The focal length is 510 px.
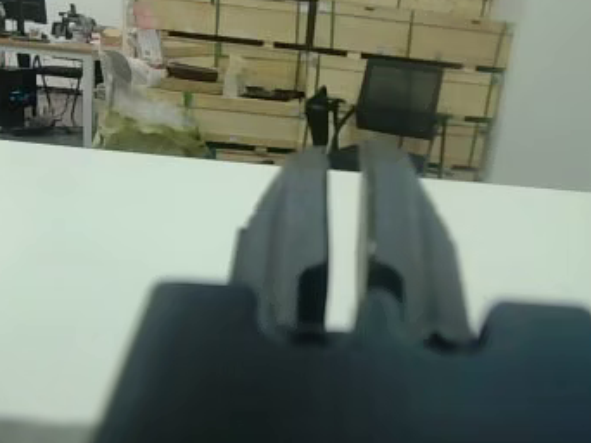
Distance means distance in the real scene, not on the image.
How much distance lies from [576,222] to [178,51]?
8.909ft

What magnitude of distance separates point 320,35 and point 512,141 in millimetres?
1184

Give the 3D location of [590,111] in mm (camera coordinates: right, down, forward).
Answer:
(1438, -536, 2351)

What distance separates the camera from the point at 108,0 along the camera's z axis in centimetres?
411.7

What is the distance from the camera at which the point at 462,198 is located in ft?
1.985

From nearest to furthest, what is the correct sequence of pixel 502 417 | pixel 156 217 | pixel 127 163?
1. pixel 502 417
2. pixel 156 217
3. pixel 127 163

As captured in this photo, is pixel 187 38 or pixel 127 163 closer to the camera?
pixel 127 163

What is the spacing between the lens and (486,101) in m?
2.594

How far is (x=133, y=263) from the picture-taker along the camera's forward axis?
370 mm

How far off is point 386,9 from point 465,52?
48.7 cm

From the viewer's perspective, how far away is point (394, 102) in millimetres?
2433

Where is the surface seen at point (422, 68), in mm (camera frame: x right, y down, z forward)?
(603, -728, 2350)

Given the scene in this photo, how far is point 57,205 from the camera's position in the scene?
1.558ft

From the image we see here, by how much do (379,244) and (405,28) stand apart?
2.799 metres

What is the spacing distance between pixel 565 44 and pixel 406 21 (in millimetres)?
798

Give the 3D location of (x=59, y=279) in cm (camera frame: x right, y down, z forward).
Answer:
(-14.8, 3.6, 33.8)

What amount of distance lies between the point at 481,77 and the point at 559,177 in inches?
25.63

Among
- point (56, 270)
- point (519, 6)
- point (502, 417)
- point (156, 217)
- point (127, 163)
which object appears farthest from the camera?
point (519, 6)

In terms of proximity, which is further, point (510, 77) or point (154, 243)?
point (510, 77)

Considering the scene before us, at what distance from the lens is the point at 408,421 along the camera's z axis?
0.158 feet

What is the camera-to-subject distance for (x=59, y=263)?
1.188 feet

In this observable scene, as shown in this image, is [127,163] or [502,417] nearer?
[502,417]

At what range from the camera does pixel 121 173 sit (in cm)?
58.2
